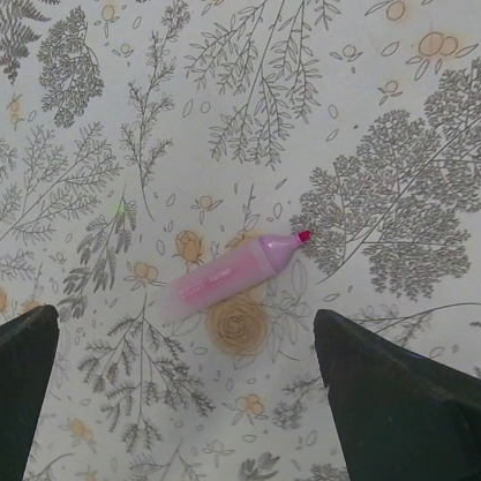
**find the forward offset of the pink-lilac pen from the fingertips along the gripper's axis**
About 79 mm.

**how much to nudge the hand left or right for the pink-lilac pen**
Right 39 mm.

